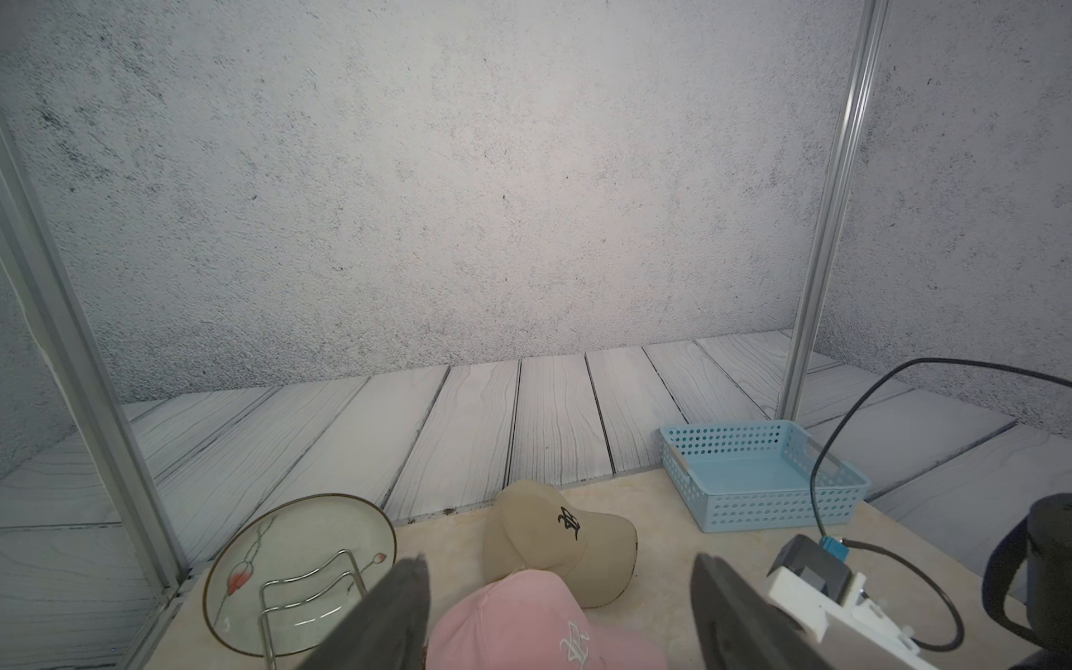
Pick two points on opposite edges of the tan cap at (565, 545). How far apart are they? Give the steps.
Physical size ~ 21.1 cm
Edge pixels: (486, 524), (634, 564)
Size in pixels = sqrt((634 - 486)**2 + (564 - 524)**2) = 153 px
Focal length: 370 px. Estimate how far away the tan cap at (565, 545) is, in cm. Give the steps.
Distance from the camera = focal length * physical size / size in pixels = 370 * 21.1 / 153 = 51.0 cm
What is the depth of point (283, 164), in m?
0.481
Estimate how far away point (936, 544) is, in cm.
60.5
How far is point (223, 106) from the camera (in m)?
0.449
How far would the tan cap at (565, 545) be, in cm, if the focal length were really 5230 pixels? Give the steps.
Distance from the camera = focal length * physical size / size in pixels = 5230 * 21.1 / 153 = 721.3 cm
